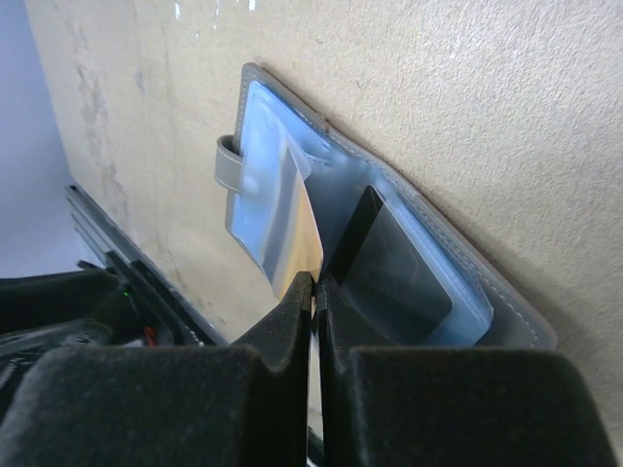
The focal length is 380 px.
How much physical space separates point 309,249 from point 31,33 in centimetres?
56.2

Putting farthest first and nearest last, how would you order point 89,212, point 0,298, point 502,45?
1. point 89,212
2. point 0,298
3. point 502,45

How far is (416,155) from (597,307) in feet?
0.220

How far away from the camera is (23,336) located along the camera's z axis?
15.1 centimetres

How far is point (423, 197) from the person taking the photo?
0.407 feet

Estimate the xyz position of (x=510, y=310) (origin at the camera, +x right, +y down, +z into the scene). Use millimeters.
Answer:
(53, 20, 104)

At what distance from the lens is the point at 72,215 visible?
2.022 ft

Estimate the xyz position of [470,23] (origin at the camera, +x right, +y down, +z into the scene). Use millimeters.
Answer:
(41, -58, 101)

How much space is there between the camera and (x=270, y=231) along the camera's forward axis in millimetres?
177

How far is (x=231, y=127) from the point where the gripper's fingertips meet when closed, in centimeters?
10.2

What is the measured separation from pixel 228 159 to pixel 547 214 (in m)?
0.132

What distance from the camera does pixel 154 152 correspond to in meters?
0.296

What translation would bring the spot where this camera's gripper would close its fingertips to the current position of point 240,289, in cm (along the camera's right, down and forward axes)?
(-5.0, 1.8, 10.6)

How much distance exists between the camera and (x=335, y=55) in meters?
0.138

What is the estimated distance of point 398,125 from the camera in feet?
0.418

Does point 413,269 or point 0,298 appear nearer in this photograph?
point 413,269

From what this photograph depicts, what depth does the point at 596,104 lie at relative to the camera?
0.087m

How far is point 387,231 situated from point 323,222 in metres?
0.025

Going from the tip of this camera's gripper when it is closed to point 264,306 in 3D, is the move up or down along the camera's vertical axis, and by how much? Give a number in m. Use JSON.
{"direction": "down", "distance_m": 0.027}

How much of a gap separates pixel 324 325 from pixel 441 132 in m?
0.069

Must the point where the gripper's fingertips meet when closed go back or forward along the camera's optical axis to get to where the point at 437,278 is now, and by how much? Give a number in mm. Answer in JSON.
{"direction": "back", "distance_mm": 35}

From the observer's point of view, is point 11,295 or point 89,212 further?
point 89,212

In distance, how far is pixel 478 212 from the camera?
0.380 ft

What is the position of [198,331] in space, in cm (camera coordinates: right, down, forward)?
(-10.8, 8.4, 34.4)

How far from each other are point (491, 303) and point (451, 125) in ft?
0.174

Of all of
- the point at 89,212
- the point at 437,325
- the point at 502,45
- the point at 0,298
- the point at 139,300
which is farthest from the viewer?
the point at 89,212

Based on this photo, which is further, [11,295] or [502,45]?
[11,295]
